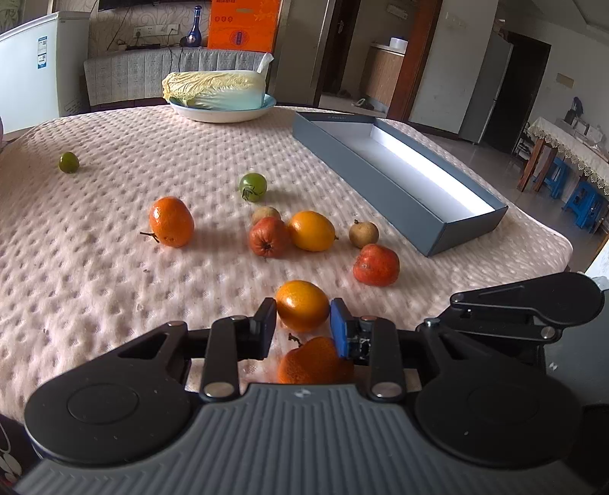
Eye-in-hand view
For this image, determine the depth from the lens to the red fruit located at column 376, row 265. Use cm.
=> It's about 20.4 cm away.
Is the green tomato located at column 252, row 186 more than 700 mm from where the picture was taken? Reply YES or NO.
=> NO.
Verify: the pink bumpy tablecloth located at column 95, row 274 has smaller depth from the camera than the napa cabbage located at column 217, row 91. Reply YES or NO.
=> YES.
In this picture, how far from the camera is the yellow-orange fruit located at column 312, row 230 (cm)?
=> 22.3 cm from the camera.
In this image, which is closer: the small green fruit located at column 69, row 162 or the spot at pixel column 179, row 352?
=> The spot at pixel column 179, row 352.
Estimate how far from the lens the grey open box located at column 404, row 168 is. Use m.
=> Roughly 0.427 m from the viewpoint.
